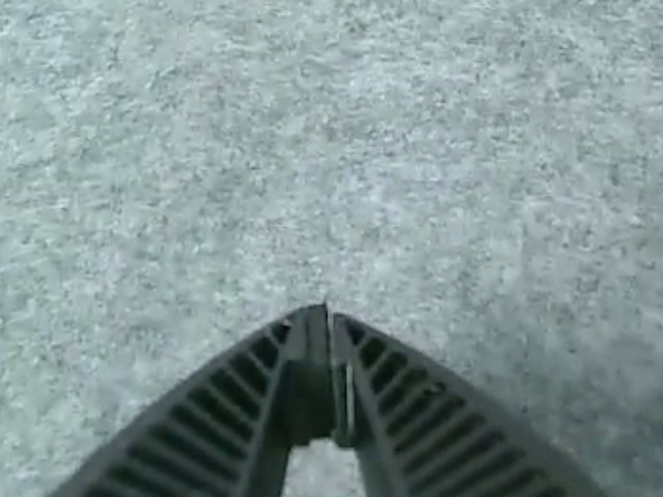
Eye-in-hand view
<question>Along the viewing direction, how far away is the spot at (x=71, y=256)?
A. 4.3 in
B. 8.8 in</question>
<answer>B</answer>
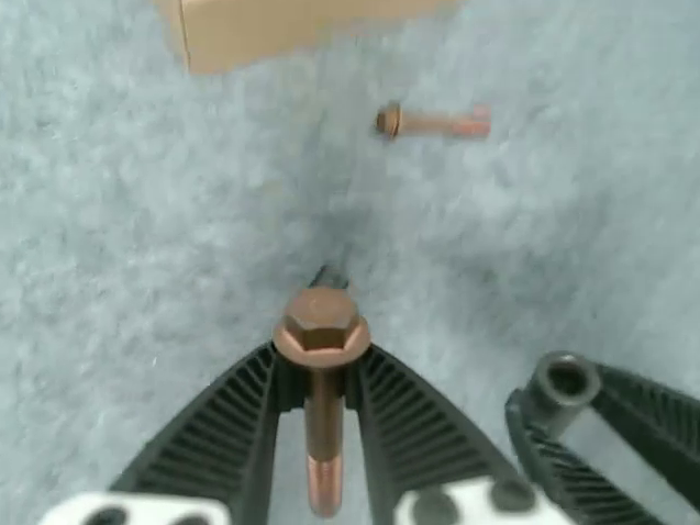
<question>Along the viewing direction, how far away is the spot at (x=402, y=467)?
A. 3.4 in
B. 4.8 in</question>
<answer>A</answer>
